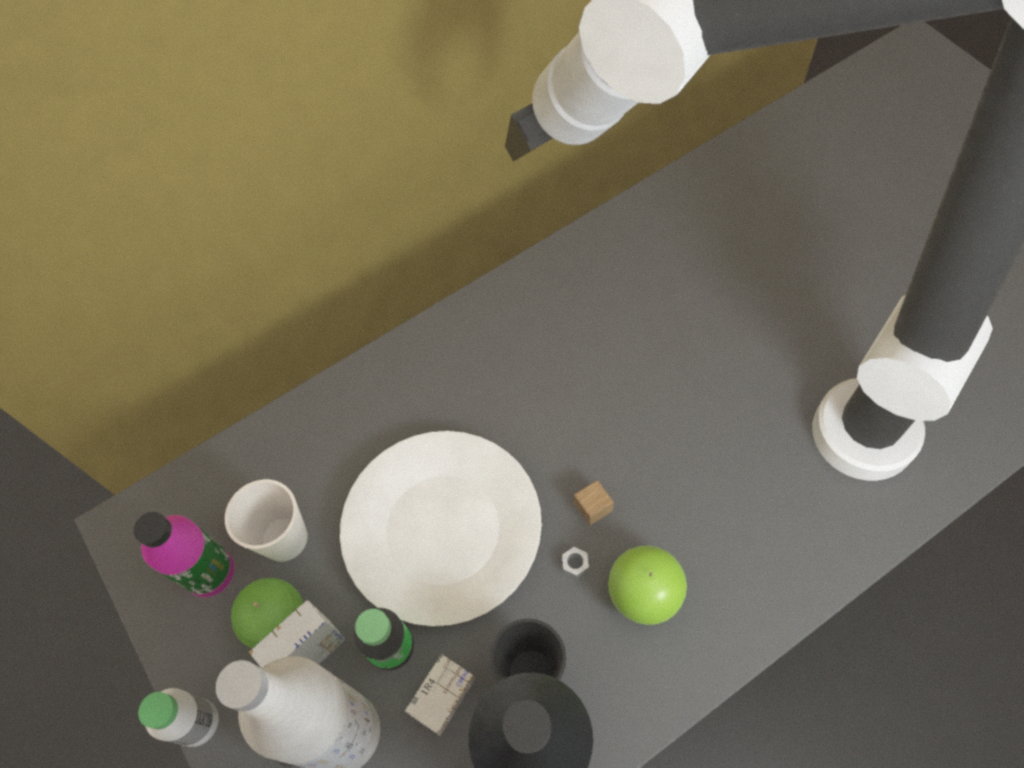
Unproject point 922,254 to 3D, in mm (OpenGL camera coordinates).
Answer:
(325, 103, -691)

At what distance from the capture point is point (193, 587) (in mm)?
873

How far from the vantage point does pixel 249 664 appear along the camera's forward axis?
1.902 feet

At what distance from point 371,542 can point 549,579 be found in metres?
0.190

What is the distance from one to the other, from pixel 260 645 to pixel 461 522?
23.7cm

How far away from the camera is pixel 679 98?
1.333m

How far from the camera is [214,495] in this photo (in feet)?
3.151

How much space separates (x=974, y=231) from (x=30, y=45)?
0.743m

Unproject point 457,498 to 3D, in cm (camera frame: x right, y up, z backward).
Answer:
(-5.9, -12.3, -94.0)

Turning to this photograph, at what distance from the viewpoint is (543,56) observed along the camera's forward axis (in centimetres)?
108.2

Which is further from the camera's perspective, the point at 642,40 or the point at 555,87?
the point at 555,87

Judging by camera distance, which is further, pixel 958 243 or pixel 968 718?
pixel 968 718

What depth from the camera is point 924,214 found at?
108.5cm

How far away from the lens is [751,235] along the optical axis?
108.4cm

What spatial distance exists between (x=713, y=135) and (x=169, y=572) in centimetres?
111.0

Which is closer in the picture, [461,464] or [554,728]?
[554,728]

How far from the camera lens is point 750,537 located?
2.981 ft
